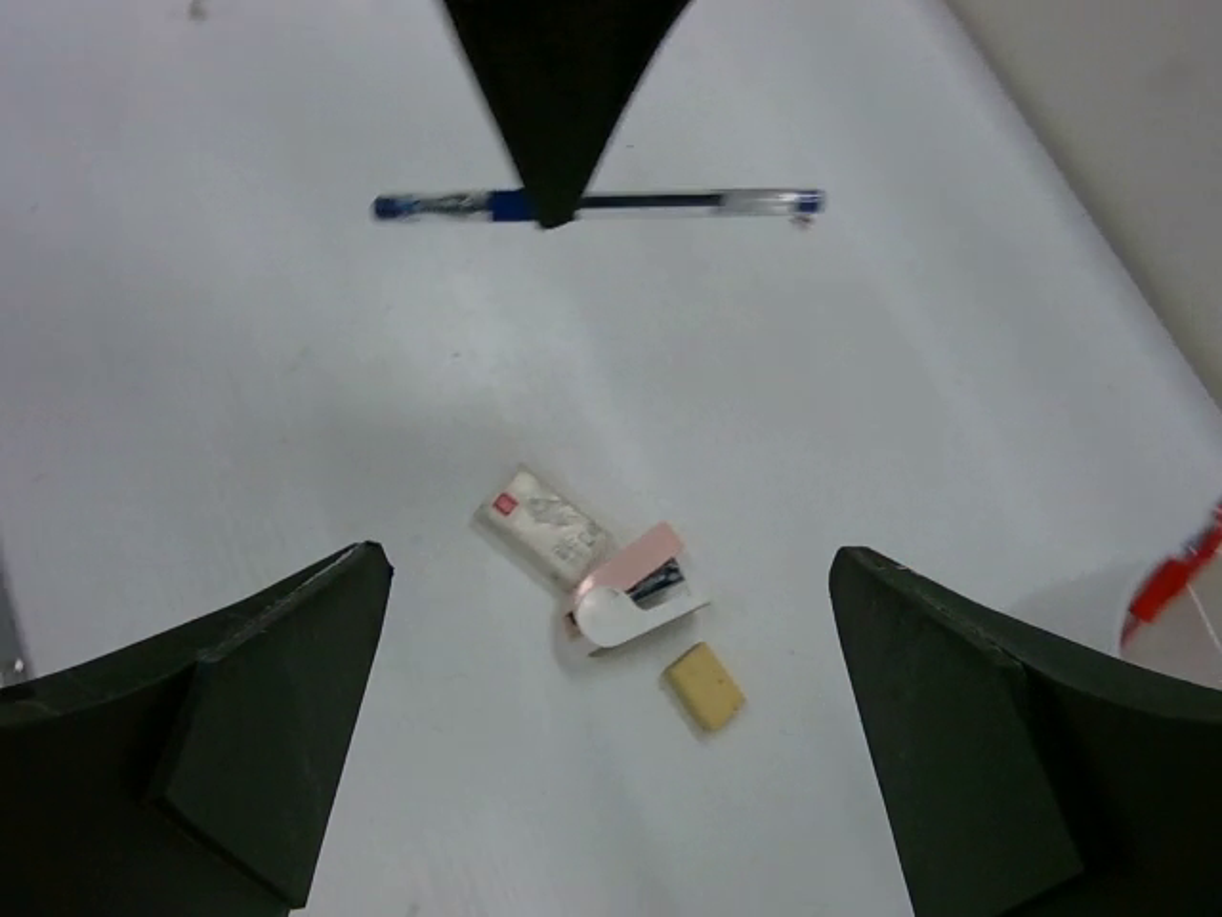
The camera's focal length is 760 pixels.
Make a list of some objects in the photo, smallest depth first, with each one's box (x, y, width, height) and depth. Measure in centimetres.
- small yellow block: [664, 642, 81, 90]; 32.8 cm
- white eraser: [477, 468, 132, 122]; 32.9 cm

